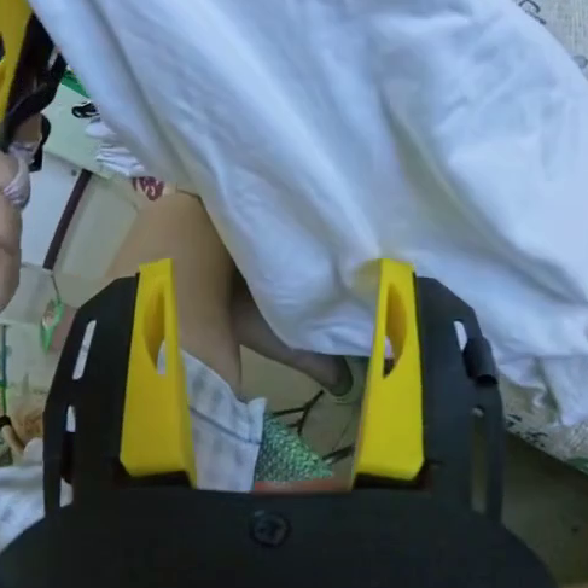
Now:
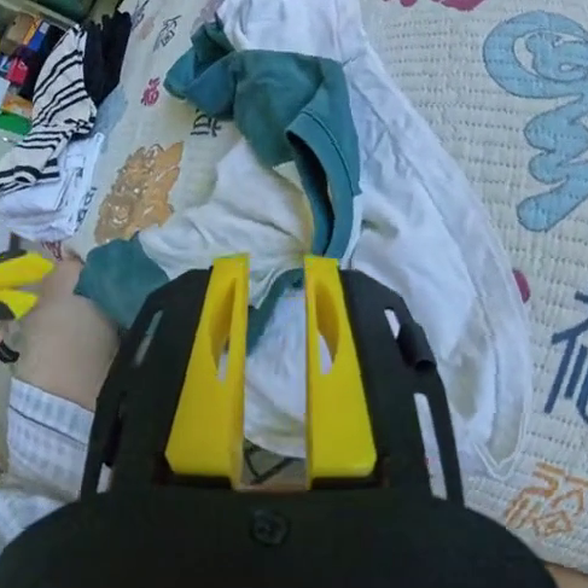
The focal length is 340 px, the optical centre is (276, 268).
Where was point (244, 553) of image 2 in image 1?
on the gripper
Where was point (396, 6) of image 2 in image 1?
out of view
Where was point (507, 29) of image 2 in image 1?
out of view
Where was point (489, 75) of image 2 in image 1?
out of view
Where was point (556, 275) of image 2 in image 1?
out of view
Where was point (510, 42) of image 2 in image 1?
out of view
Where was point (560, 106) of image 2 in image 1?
out of view
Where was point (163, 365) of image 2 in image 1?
on the gripper
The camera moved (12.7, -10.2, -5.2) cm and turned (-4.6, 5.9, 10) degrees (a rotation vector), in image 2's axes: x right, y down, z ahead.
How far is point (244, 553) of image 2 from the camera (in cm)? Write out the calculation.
In image 1: it moves with the camera, so can't triangulate
Depth ~ 4.1 cm
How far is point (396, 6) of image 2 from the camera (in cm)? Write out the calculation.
In image 1: out of view, so can't triangulate
Depth ~ 21.8 cm
